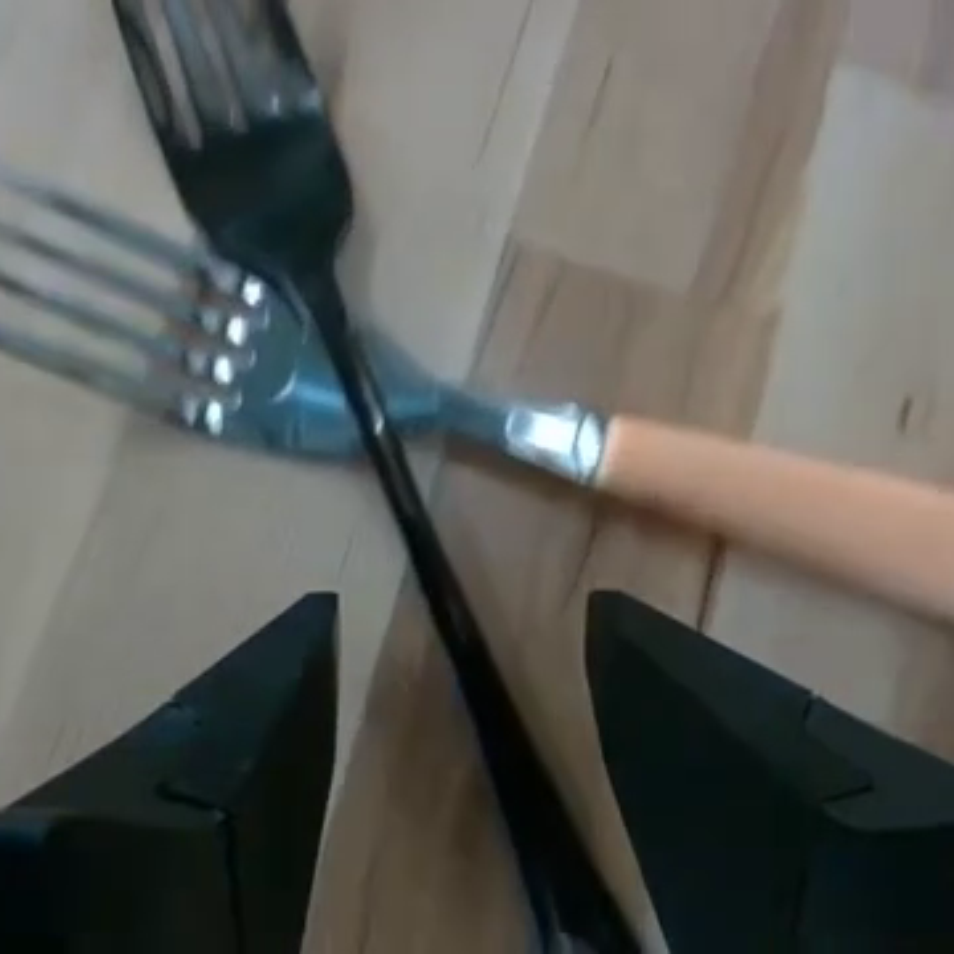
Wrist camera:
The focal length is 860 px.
<question>Determine the lateral and vertical displacement of the end effector required to align it with the black fork near (332, 316) in the gripper's frame. In centimetres, please. A rough figure will do. Reply in plain English.</question>
<answer>2 cm to the left and 4 cm up to line up with the black fork near (332, 316).</answer>
<question>What left-right and up-down translation of the end effector aligns it with the orange fork near (653, 478), leaving depth alone? In centimetres, please. A rough figure will do. Reply in plain English.</question>
<answer>Correction is 3 cm to the right and 2 cm up.</answer>
<question>In gripper-forward terms, how far away is the black fork near (332, 316) from the tips? In centimetres, please. A rough figure will do. Reply in plain English.</question>
<answer>That'd be 3 cm.</answer>
